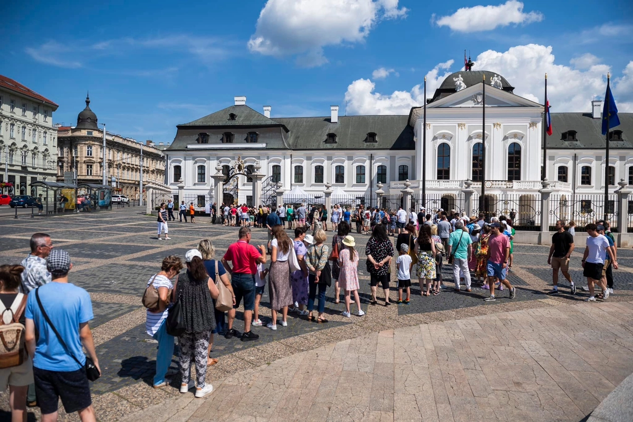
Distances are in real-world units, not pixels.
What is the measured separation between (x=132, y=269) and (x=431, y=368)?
849 cm

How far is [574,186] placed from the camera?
42812 millimetres

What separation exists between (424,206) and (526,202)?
13359 millimetres

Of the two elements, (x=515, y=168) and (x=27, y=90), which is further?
(x=27, y=90)

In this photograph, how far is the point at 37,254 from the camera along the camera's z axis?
4.86m

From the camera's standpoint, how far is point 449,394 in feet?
15.9

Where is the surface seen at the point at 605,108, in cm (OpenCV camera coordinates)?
(1366, -483, 2123)

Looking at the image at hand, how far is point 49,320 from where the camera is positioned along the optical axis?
3486 millimetres

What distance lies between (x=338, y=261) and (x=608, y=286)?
254 inches

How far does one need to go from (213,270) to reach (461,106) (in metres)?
38.1

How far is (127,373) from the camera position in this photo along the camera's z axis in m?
5.27

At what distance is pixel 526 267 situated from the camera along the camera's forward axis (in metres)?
13.1

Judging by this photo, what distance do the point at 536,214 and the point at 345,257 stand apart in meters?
22.0

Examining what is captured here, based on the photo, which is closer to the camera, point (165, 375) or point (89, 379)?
point (89, 379)

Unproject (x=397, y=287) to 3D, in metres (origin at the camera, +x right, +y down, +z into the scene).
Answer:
(1.71, 1.60, 9.42)

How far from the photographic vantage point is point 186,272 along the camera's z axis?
473 centimetres

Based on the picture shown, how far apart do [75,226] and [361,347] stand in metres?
22.1

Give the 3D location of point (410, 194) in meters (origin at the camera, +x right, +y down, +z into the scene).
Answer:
(5.22, -0.92, 24.89)

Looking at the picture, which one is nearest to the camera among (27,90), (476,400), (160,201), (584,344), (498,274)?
(476,400)

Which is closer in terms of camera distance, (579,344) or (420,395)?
(420,395)

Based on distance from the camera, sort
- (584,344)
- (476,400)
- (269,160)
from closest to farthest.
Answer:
1. (476,400)
2. (584,344)
3. (269,160)

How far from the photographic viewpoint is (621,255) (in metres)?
16.4

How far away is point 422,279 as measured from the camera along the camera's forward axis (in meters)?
9.61
